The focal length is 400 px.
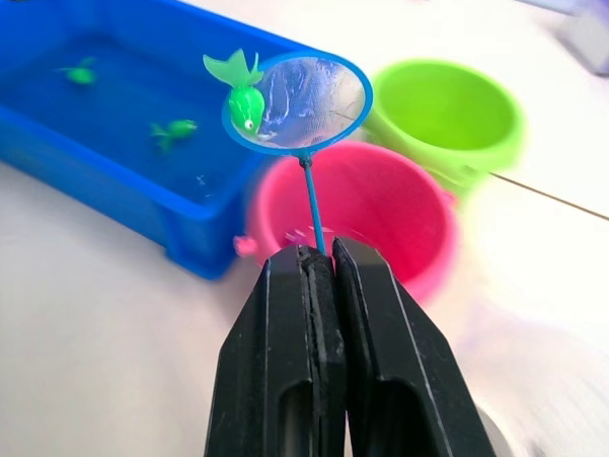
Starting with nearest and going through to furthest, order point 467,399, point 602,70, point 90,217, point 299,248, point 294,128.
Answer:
point 467,399
point 299,248
point 294,128
point 90,217
point 602,70

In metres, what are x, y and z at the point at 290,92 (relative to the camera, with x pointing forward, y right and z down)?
(0.200, -0.007, -0.068)

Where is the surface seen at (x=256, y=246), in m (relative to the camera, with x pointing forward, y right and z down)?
(0.219, -0.026, 0.010)

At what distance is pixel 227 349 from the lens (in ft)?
0.20

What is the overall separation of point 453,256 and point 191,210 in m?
0.15

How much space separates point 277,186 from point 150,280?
138 millimetres

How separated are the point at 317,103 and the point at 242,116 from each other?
1.45 inches

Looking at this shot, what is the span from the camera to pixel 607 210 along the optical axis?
0.39 metres

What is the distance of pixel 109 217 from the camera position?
0.32 meters

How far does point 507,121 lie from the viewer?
31.2 cm

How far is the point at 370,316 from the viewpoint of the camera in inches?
2.46

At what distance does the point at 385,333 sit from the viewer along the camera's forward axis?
60 millimetres

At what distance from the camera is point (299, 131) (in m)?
0.18

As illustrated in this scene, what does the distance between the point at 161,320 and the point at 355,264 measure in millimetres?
247

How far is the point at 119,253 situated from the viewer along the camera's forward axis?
0.31 meters

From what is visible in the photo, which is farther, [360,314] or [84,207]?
[84,207]

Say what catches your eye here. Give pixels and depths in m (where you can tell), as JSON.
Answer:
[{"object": "blue hoop net", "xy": [302, 95]}, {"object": "green fish", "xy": [243, 101], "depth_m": 0.200}]

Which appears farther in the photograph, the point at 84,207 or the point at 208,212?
the point at 84,207
